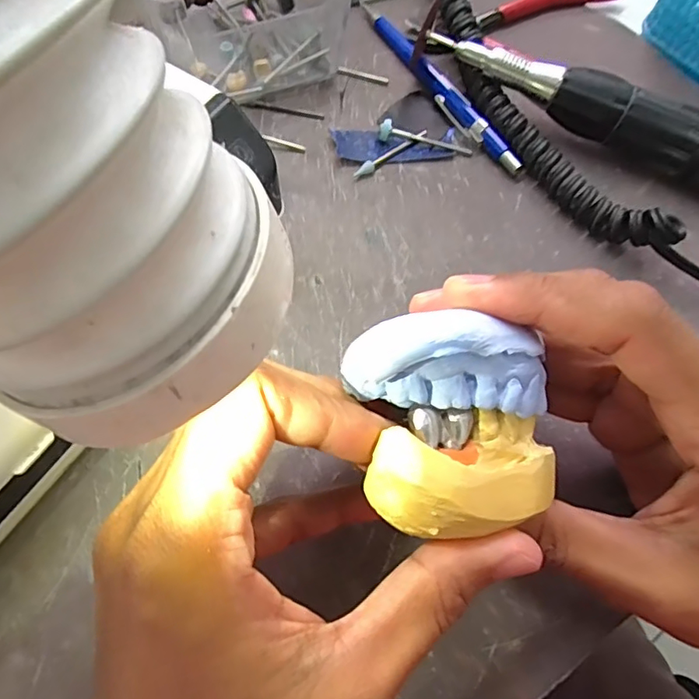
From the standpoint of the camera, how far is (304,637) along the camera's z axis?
119 millimetres

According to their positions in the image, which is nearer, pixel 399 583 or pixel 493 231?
pixel 399 583

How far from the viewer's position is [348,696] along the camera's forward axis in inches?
4.61

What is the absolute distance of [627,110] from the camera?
0.257 metres

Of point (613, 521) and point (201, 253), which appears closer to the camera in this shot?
point (201, 253)

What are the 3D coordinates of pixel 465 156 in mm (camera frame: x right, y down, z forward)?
(57, -96, 276)

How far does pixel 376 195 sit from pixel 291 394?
0.537 ft

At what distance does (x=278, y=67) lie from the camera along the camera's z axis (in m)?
0.278

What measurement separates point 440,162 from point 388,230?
51 mm

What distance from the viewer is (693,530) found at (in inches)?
5.87

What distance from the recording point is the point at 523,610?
18.7 centimetres

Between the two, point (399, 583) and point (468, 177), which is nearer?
point (399, 583)

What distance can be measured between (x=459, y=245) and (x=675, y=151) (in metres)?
0.109

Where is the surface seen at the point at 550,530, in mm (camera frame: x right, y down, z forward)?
(57, 51, 153)

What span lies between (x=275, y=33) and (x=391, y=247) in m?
0.133

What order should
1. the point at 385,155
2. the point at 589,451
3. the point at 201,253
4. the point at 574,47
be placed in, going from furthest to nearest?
the point at 574,47 > the point at 385,155 > the point at 589,451 > the point at 201,253

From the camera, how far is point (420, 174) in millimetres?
268

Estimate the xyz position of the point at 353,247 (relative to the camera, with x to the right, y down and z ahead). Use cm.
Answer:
(0.1, -4.6, 24.7)

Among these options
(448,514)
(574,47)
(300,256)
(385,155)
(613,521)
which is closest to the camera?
(448,514)

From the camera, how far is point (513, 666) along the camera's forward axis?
180mm

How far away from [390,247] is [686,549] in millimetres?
160

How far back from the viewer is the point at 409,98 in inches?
11.34

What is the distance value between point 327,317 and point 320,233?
0.044 m
